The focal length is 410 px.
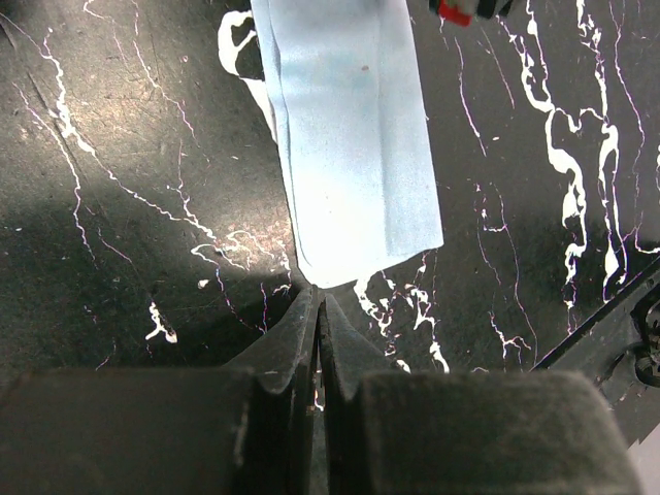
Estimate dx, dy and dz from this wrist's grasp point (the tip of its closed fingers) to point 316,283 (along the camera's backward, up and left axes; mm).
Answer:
(-10, 6, 1)

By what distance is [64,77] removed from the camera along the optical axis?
0.11 meters

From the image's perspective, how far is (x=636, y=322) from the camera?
28.5 cm

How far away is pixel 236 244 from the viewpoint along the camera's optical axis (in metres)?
0.14

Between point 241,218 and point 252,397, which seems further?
point 241,218

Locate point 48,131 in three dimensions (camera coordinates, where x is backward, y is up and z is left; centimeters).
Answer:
(-11.3, 3.4, 7.8)

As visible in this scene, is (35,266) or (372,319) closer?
(35,266)

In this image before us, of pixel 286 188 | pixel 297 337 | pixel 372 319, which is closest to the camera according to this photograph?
pixel 297 337

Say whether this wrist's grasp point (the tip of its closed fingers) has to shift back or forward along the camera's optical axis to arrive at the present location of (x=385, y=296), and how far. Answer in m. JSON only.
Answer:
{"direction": "forward", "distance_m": 0.027}

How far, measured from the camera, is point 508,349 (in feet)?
0.73

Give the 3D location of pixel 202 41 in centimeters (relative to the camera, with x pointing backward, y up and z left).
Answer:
(-12.8, 6.7, 3.8)

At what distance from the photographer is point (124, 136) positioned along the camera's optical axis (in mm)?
122

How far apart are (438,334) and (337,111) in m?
0.11

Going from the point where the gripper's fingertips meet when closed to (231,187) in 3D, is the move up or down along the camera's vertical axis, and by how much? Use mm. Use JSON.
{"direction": "up", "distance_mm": 41}

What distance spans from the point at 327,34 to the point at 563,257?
182 mm

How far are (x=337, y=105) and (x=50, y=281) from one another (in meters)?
0.11

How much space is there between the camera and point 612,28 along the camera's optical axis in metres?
0.22

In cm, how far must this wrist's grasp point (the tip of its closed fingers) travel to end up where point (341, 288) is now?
1.9

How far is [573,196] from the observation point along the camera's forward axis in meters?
0.23

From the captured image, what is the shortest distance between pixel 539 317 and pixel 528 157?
0.09 metres

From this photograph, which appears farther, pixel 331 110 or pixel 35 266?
pixel 331 110

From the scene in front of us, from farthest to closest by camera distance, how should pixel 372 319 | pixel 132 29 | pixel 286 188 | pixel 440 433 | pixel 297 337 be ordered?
pixel 372 319 → pixel 286 188 → pixel 132 29 → pixel 297 337 → pixel 440 433

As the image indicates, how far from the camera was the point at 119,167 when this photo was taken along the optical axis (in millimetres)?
123

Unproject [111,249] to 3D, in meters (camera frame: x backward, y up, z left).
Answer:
(-0.125, 0.000, 0.065)

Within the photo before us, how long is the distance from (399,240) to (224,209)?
76 mm

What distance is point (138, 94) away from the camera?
0.401 ft

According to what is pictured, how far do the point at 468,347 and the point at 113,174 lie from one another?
177 mm
